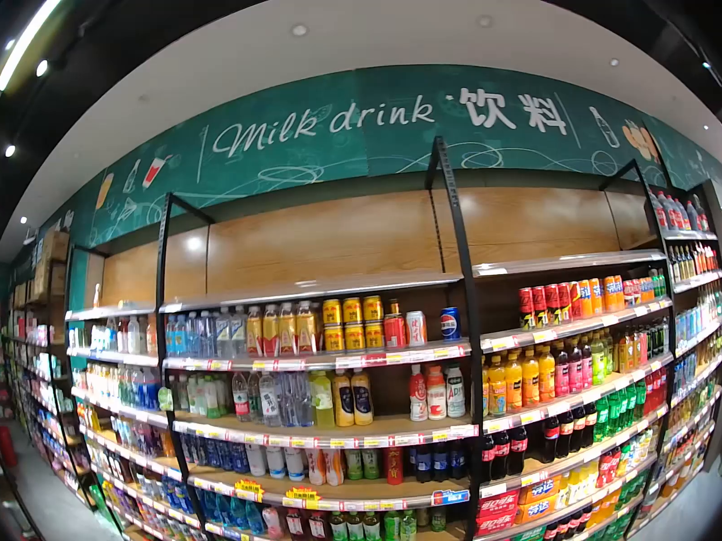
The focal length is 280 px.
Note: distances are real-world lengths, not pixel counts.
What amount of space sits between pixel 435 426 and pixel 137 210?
6.522 ft

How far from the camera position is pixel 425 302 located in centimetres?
105.0

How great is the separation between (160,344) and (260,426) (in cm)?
53.1

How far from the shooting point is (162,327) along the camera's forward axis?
36.07 inches

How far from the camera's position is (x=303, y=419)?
90.2cm

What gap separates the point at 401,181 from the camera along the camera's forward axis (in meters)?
1.311

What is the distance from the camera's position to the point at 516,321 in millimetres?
805

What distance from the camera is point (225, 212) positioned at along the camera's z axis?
1.365m

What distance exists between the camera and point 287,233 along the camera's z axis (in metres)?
1.345

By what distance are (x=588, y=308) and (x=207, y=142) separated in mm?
2039

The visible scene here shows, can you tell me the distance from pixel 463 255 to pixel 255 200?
104.7 centimetres

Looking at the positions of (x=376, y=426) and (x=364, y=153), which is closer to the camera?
(x=376, y=426)

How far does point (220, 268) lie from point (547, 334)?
1.486 m

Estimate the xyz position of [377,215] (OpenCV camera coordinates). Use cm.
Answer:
(8.1, -27.2, 134.8)

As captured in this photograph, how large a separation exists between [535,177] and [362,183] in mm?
996

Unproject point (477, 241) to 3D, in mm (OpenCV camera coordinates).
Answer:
(551, -142, 1231)

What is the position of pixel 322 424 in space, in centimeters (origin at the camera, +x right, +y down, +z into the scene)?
(-13.7, 55.1, 88.3)

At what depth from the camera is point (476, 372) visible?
761mm

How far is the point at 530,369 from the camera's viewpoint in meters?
0.770
